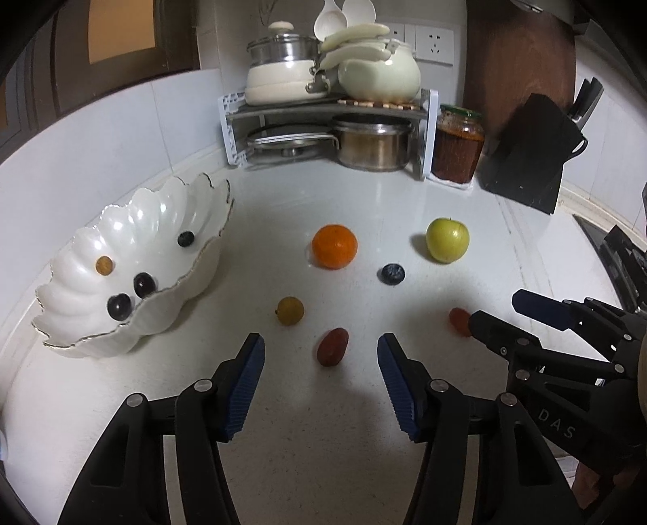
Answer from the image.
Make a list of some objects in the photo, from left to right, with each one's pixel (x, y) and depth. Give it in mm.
- blueberry: [119, 307], 186 mm
- blueberry: [144, 285], 206 mm
- blueberry: [186, 238], 269 mm
- white metal rack: [232, 107], 397 mm
- stainless steel pot: [367, 142], 384 mm
- blueberry: [391, 274], 221 mm
- green apple: [447, 240], 218 mm
- glass jar: [459, 134], 318 mm

